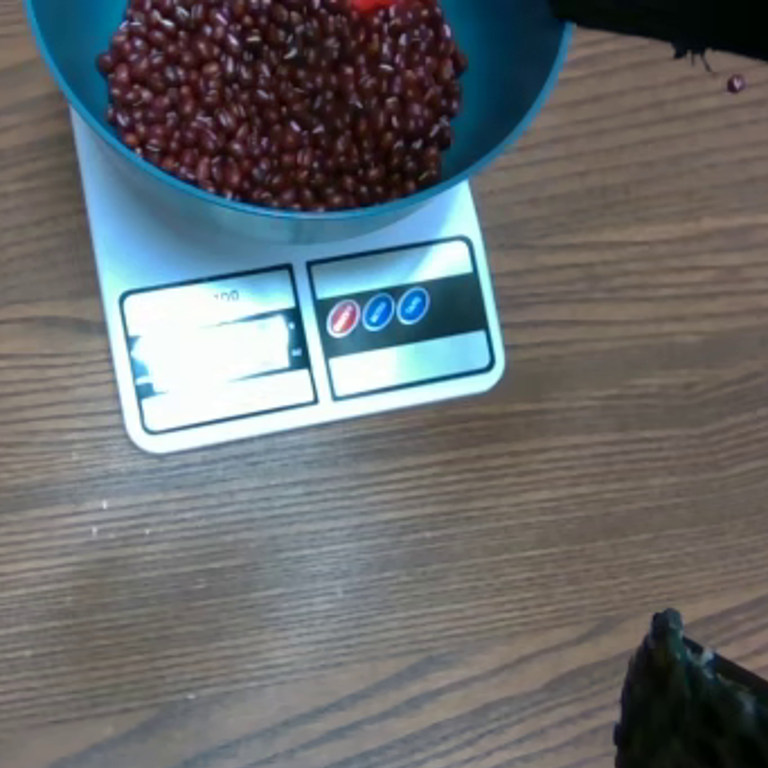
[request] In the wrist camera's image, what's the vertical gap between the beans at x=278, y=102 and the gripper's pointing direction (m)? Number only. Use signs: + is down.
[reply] -0.055
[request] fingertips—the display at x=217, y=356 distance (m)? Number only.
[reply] 0.197
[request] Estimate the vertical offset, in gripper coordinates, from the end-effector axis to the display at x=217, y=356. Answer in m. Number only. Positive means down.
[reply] 0.035
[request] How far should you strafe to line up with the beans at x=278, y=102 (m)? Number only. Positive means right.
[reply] -0.004
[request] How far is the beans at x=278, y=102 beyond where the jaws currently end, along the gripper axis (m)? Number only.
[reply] 0.211
